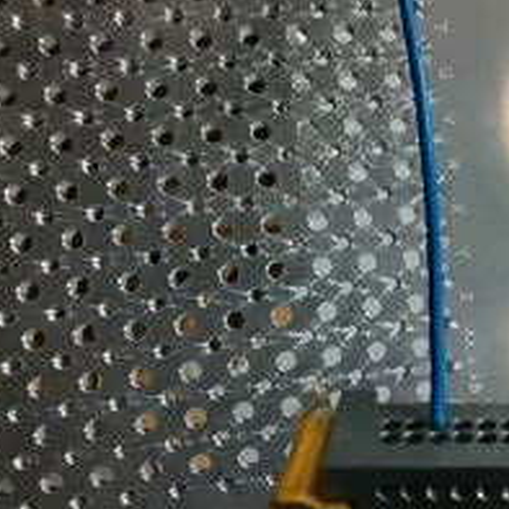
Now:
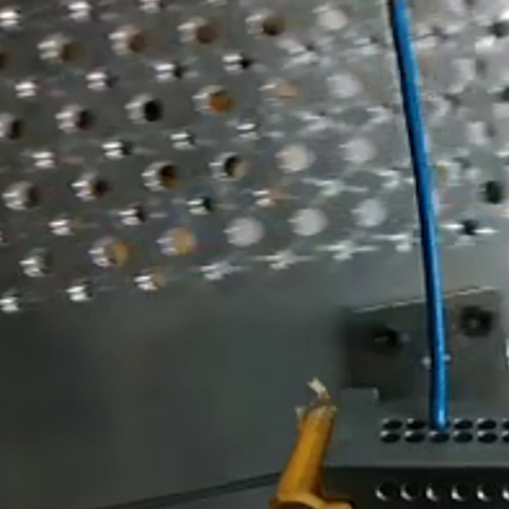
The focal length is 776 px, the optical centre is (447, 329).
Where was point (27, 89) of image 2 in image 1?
[105, 355]
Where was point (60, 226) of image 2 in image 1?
[117, 450]
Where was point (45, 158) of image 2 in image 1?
[112, 404]
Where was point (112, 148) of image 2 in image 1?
[160, 398]
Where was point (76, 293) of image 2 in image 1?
[123, 498]
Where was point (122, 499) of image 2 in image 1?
out of view
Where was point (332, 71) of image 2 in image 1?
[319, 348]
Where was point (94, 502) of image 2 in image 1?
out of view
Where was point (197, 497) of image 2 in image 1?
out of view
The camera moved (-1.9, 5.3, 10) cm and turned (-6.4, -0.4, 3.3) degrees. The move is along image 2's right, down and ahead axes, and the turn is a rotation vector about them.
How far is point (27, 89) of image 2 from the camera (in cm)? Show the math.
Match in image 1: (105, 355)
Lens distortion: small
Corrected for the turn = (105, 355) rotated by (6.4, 0.4, -3.3) degrees = (111, 288)
Disparity in y = 288 − 89 = 199 px
Pixels from centre = 288 − 329 = -41 px
Depth = (focal length × move down − pixels from centre × move ahead) ÷ disparity = (776 × 5.3 − (-41) × 10) ÷ 199 = (4112.8 − (-410)) ÷ 199 = 4522.8 ÷ 199 = 22.7 cm
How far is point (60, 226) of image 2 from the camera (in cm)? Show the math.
Match in image 1: (117, 450)
Lens distortion: small
Corrected for the turn = (117, 450) rotated by (6.4, 0.4, -3.3) degrees = (132, 380)
Disparity in y = 380 − 226 = 154 px
Pixels from centre = 380 − 329 = 51 px
Depth = (focal length × move down − pixels from centre × move ahead) ÷ disparity = (776 × 5.3 − 51 × 10) ÷ 154 = (4112.8 − 510) ÷ 154 = 3602.8 ÷ 154 = 23.4 cm
